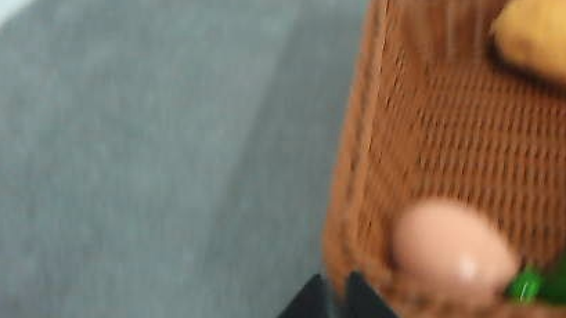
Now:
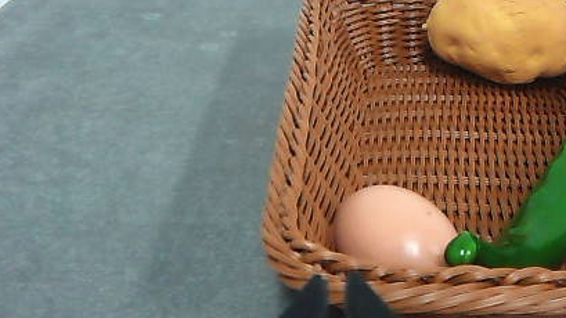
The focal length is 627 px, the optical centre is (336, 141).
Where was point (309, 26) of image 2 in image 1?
[376, 20]
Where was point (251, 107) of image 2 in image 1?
[309, 93]
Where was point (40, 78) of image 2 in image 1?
[107, 44]
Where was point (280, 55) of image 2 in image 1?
[340, 38]
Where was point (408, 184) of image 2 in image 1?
[464, 194]
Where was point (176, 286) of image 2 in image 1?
[230, 275]
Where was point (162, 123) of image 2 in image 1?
[222, 103]
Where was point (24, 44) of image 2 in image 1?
[91, 8]
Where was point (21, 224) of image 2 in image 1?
[85, 196]
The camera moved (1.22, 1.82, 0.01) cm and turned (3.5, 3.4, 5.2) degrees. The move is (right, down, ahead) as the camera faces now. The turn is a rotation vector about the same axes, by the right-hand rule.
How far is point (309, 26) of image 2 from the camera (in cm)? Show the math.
Same point in image 1: (376, 20)
Lens distortion: small
Corrected for the turn = (376, 20) rotated by (-3.5, -3.4, -5.2) degrees = (329, 58)
Parallax in y = 58 - 26 = 32 px
Pixels from centre = 58 - 141 = -83 px
Depth = (focal length * move down - pixels from centre * move ahead) / parallax = (627 * 1.82 - (-83) * 0.01) / 32 = (1141.14 - (-0.83)) / 32 = 1141.97 / 32 = 35.7 cm
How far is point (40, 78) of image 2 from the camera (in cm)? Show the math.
Same point in image 1: (107, 44)
Lens distortion: small
Corrected for the turn = (107, 44) rotated by (-3.5, -3.4, -5.2) degrees = (59, 104)
Parallax in y = 104 - 78 = 26 px
Pixels from centre = 104 - 141 = -37 px
Depth = (focal length * move down - pixels from centre * move ahead) / parallax = (627 * 1.82 - (-37) * 0.01) / 26 = (1141.14 - (-0.37)) / 26 = 1141.51 / 26 = 43.9 cm
